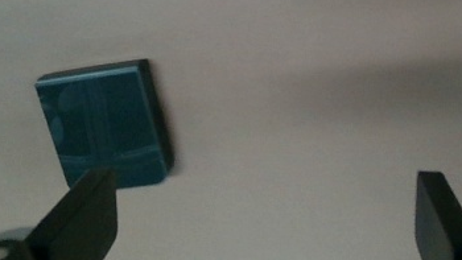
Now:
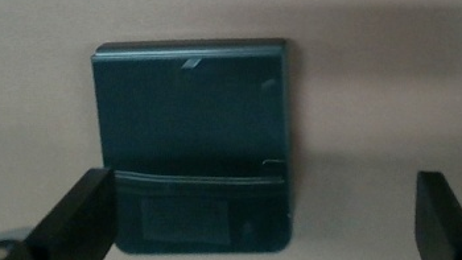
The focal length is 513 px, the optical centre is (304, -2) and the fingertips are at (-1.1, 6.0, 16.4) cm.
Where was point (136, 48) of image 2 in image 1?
[73, 73]
